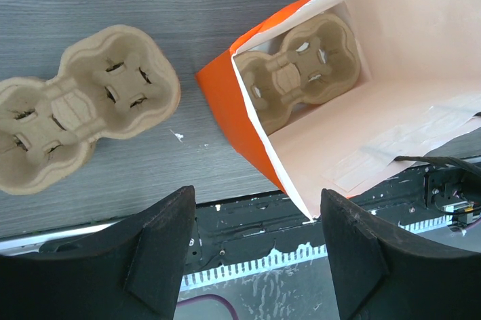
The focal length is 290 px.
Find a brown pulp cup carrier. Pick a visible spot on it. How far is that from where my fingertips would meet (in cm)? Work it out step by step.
Where the fingertips would meet: pixel (256, 194), depth ≈ 14.9 cm
Brown pulp cup carrier: pixel (309, 74), depth ≈ 43.6 cm
Ahead = object depth − fingertip depth = 43.6 − 14.9 = 28.7 cm
Right of the fingertips ≈ 7.3 cm
Down from the fingertips ≈ -14.5 cm
Distance = √(ahead² + right² + down²) = √(28.7² + 7.3² + (-14.5)²) = 33.0 cm
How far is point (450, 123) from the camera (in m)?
0.229
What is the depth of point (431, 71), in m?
0.325
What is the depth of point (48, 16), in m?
0.334
